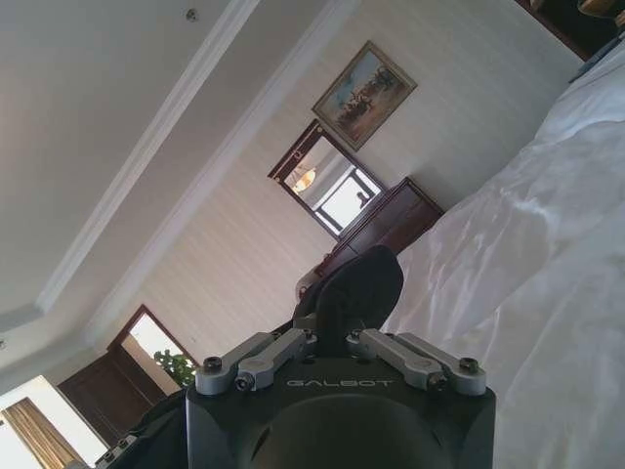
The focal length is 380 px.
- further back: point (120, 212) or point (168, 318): point (168, 318)
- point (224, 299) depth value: 434 centimetres
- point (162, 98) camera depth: 291 centimetres
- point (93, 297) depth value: 441 centimetres
